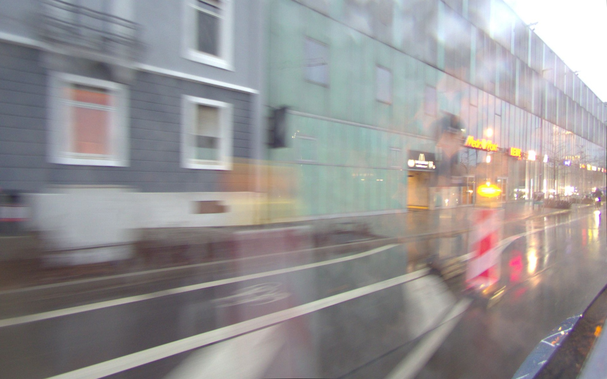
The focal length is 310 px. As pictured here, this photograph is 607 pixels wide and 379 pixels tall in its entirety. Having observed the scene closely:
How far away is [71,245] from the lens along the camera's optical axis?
550 centimetres

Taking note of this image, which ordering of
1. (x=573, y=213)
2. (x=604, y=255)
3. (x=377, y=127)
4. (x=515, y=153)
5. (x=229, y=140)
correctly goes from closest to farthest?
(x=604, y=255), (x=229, y=140), (x=377, y=127), (x=573, y=213), (x=515, y=153)

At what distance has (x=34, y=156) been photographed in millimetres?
7961

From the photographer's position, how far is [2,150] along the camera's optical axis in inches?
299

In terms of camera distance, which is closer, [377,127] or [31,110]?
[31,110]

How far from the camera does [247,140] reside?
1174 cm

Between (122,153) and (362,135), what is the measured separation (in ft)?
36.0

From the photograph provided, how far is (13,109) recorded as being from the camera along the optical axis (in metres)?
7.69

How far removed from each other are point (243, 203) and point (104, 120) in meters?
5.04

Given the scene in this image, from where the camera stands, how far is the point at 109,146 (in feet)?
30.2

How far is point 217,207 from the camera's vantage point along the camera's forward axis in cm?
1102

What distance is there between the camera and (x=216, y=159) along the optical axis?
37.0ft

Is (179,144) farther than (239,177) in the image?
No

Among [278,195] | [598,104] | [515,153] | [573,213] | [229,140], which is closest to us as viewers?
[229,140]

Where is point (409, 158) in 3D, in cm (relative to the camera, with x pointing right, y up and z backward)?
(655, 159, -1872)

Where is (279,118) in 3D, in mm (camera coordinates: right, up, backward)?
(-751, 2456, -11905)

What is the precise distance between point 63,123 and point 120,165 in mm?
1683

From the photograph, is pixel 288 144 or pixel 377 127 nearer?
pixel 288 144

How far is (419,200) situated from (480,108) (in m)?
9.24

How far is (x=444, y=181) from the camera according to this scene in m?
21.4

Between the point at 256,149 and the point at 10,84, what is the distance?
699 centimetres

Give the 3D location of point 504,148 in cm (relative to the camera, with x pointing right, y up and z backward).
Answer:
(1826, 321, -2798)

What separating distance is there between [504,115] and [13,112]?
32674 millimetres
